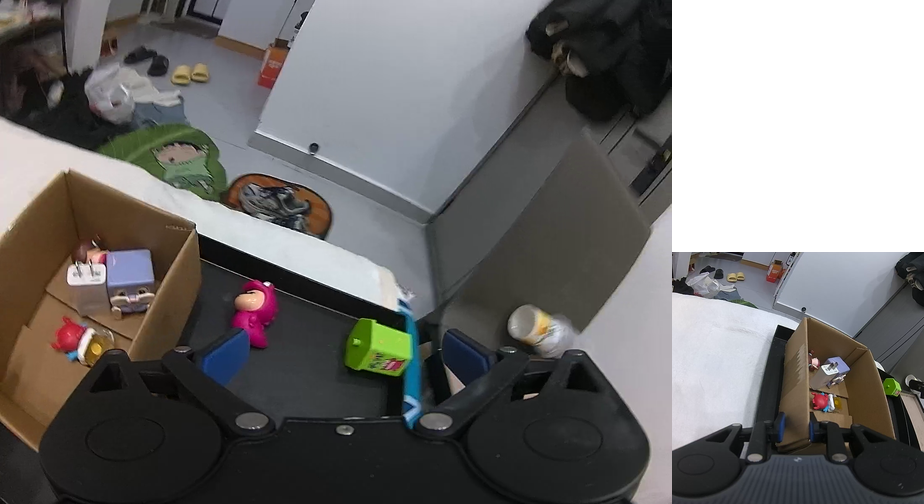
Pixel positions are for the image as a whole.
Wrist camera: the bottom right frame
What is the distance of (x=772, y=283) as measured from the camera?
157.9 centimetres

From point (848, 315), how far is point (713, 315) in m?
1.375

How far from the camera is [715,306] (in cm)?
28.8

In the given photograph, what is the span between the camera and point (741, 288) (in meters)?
1.239

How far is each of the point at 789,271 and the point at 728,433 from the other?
1.442 m

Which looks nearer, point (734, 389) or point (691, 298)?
point (734, 389)

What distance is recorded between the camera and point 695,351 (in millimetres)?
208

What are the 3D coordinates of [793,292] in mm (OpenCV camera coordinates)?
(-38, -788, 1162)

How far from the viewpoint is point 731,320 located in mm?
287

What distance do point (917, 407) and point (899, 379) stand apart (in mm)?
276

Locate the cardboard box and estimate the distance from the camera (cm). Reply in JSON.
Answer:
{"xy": [865, 391], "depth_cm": 25.8}

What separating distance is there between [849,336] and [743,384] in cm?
156.5

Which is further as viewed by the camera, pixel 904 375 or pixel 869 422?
pixel 904 375

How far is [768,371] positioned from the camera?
24.9cm

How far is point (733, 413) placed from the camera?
0.190 meters

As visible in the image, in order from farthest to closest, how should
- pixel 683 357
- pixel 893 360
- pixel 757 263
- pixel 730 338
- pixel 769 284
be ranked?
1. pixel 757 263
2. pixel 769 284
3. pixel 893 360
4. pixel 730 338
5. pixel 683 357

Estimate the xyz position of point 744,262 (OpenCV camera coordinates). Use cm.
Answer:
(-87.2, -190.5, 166.7)

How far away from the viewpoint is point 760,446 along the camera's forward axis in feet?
0.214
